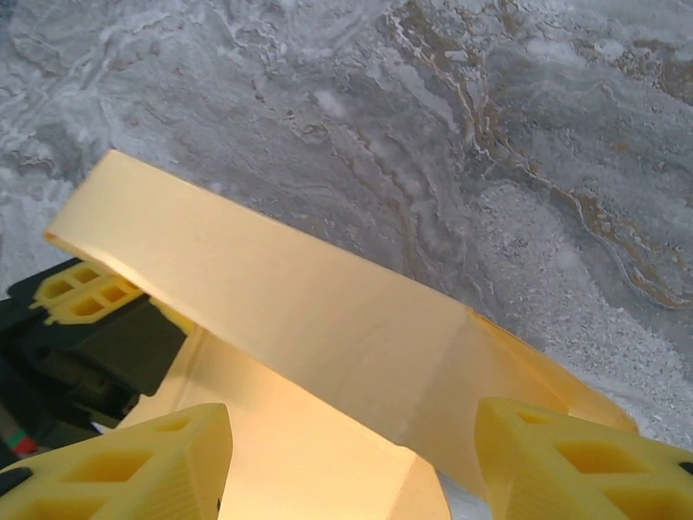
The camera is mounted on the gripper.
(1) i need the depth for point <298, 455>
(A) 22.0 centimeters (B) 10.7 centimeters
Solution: A
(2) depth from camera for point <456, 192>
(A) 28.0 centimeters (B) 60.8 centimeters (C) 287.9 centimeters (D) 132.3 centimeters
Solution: A
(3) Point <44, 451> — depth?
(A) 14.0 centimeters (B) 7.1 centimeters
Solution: A
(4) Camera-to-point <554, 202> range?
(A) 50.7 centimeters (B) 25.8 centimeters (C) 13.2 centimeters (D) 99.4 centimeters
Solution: B
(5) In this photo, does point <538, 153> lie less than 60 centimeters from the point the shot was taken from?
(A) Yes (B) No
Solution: A
